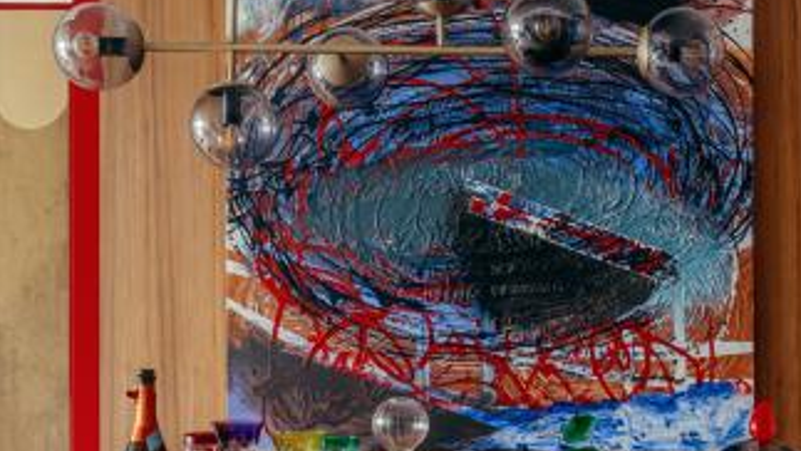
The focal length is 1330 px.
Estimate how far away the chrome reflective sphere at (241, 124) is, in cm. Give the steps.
Edge pixels: (189, 124), (281, 124)
Physical span ~ 17.9 cm
Span in pixels = 281 - 189 = 92 px
Depth = focal length * physical span / span in pixels = 1330 * 17.9 / 92 = 258.8 cm
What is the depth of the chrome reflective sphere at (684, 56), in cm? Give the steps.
Edge pixels: (634, 50), (724, 50)
Physical span ~ 16.8 cm
Span in pixels = 724 - 634 = 90 px
Depth = focal length * physical span / span in pixels = 1330 * 16.8 / 90 = 248.3 cm
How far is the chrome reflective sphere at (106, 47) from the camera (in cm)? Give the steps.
Edge pixels: (53, 47), (147, 47)
Physical span ~ 17.1 cm
Span in pixels = 147 - 53 = 94 px
Depth = focal length * physical span / span in pixels = 1330 * 17.1 / 94 = 241.9 cm
